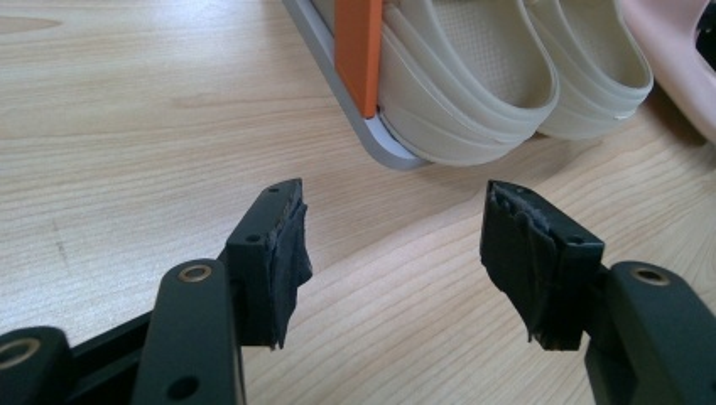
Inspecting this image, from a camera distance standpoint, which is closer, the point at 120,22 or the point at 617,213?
the point at 120,22

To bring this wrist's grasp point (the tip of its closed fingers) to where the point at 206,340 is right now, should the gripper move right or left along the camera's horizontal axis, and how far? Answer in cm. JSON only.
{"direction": "left", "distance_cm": 3.2}

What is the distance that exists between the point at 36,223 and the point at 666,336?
183 millimetres

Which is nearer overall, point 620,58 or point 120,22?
point 120,22

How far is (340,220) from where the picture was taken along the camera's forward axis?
18.3cm

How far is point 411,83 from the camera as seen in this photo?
0.18 metres

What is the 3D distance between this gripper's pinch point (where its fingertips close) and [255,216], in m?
0.04

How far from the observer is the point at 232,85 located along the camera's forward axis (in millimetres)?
192

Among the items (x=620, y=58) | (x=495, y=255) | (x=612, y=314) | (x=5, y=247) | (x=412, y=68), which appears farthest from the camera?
(x=620, y=58)

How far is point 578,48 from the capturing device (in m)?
0.21

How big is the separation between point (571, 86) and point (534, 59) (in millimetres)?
37

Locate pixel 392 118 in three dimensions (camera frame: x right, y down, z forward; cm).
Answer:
(1.8, -4.5, 19.7)

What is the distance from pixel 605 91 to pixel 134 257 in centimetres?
25.8

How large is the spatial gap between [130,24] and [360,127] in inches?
5.03

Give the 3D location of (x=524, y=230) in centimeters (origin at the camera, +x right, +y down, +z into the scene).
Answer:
(3.8, 0.6, 8.3)

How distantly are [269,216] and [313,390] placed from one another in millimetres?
96

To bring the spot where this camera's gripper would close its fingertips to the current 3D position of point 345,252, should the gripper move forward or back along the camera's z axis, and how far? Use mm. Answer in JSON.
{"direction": "forward", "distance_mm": 65}

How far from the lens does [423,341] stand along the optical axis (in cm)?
17.2

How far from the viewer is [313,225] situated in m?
0.18

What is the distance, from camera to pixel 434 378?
0.17 m

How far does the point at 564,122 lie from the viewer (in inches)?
9.11

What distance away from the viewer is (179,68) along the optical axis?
18.4 cm

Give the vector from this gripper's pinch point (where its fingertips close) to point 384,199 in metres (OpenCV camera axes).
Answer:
(0.004, -0.003, 0.086)

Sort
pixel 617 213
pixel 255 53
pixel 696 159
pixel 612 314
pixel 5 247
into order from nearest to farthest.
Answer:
pixel 612 314
pixel 5 247
pixel 255 53
pixel 617 213
pixel 696 159

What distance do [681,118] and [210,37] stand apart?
457 millimetres

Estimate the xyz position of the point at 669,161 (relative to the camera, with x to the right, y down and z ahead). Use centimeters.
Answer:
(28.6, -3.8, 33.4)
